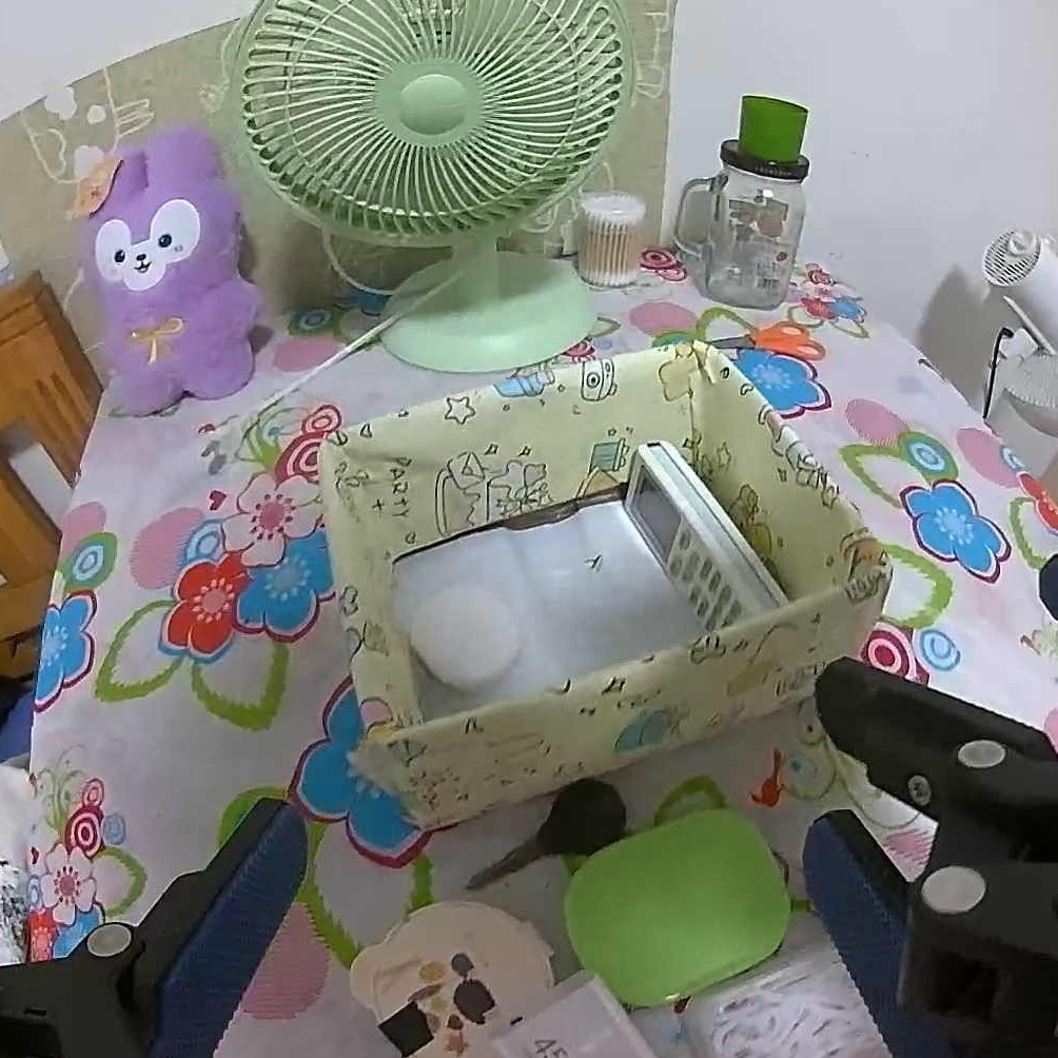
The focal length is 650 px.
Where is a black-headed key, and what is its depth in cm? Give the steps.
Location: (571, 824)
Endpoints: (466, 883), (621, 797)
Span in the image = sqrt((621 - 466)**2 + (883 - 797)**2) = 177 px
True span ~ 7.7 cm
Distance = focal length * true span / span in the image = 650 * 7.7 / 177 = 28.3 cm
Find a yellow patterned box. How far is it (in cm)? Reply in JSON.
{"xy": [598, 724], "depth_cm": 22.0}
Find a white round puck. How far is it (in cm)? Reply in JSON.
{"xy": [466, 634], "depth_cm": 29.7}
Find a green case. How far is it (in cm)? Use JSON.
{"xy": [677, 908], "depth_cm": 24.8}
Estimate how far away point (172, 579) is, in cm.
35.4
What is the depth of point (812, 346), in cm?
47.4
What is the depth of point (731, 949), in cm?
23.8
